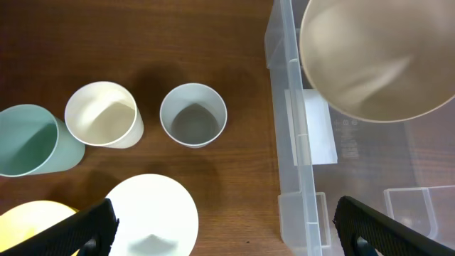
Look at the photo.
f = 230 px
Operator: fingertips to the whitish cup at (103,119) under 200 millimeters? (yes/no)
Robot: no
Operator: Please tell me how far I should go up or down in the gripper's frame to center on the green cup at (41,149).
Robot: down by 89 millimeters
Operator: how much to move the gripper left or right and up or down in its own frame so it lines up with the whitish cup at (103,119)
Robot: left by 174 millimeters and down by 58 millimeters
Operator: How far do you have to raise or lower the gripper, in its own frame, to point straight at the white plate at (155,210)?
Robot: down by 163 millimeters
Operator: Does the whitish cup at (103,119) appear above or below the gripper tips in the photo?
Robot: above
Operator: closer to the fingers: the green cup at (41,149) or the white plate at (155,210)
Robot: the white plate
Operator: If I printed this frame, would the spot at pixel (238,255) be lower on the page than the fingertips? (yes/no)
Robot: yes
